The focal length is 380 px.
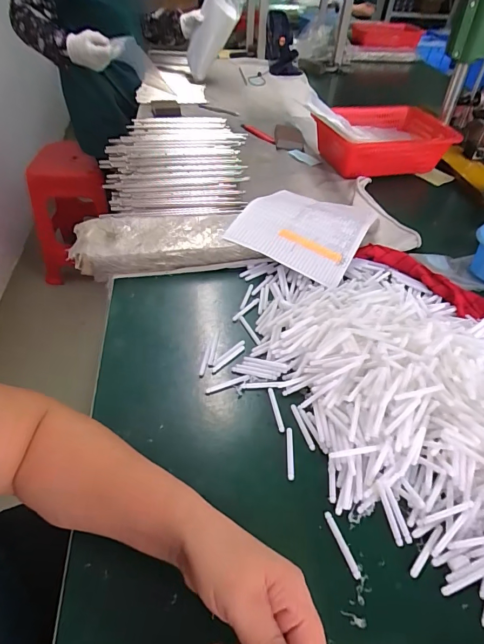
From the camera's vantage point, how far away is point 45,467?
1.080 ft

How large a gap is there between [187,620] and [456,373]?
14.72 inches

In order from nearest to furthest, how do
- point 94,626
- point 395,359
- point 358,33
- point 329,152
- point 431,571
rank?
point 94,626, point 431,571, point 395,359, point 329,152, point 358,33

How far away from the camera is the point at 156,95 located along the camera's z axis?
1147 millimetres

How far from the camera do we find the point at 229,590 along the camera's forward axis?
247 mm

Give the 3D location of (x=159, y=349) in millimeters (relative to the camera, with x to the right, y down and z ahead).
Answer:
(-111, 37, 514)

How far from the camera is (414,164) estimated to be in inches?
35.25

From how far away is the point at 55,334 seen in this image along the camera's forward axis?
1.648m

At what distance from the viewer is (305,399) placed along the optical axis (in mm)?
469

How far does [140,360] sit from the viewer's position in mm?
499

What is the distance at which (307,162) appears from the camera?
3.061 ft

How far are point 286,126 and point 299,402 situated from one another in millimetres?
822

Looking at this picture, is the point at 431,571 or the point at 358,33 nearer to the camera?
the point at 431,571

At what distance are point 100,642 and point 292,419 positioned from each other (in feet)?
0.871

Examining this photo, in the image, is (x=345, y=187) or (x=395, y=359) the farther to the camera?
(x=345, y=187)

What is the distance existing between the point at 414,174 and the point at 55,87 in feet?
3.528

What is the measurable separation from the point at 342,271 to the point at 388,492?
13.68 inches

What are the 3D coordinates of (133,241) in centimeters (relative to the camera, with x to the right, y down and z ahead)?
(-17.1, -12.6, 60.1)

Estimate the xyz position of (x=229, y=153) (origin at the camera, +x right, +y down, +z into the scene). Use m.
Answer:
(-0.025, -0.327, 0.743)

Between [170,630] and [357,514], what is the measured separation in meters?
0.197

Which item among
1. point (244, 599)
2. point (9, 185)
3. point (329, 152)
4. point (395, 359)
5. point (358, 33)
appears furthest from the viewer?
point (358, 33)

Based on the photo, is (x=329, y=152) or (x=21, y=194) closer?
(x=329, y=152)

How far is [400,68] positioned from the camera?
5.360ft
